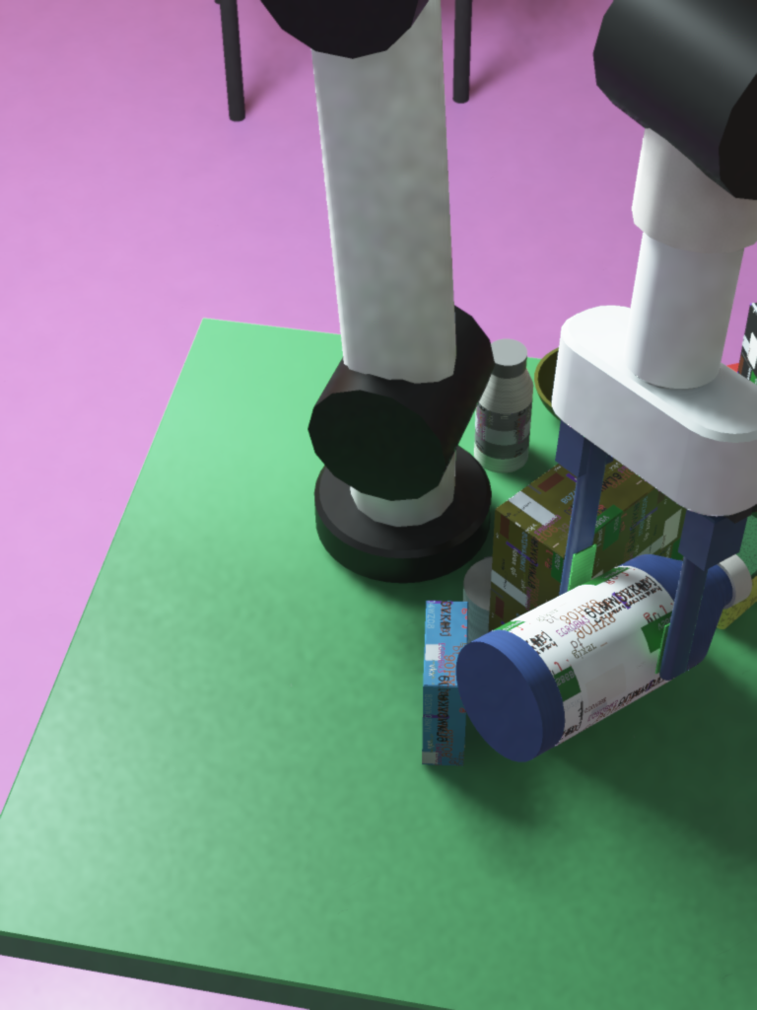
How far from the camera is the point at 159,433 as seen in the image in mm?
1385

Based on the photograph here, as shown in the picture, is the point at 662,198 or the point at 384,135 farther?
the point at 384,135

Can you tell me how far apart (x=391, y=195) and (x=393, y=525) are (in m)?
0.288

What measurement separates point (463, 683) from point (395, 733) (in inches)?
11.24

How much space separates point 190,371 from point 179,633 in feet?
0.920

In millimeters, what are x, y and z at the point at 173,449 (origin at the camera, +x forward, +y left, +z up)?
(1372, 161, 44)

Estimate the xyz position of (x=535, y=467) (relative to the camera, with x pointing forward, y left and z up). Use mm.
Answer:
(1355, -122, 30)

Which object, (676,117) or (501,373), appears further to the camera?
(501,373)

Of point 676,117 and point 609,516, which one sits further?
point 609,516

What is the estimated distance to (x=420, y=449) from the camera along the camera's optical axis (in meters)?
1.175

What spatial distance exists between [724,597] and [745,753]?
25.4 centimetres

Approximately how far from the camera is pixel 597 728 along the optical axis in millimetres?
1181

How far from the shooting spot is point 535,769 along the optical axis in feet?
3.798

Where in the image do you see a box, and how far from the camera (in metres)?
(443, 684), 1.100 metres

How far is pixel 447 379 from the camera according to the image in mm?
1185

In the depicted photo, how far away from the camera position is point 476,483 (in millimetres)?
1294

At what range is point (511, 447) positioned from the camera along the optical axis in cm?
133.2

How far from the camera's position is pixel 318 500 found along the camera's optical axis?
1.285 m
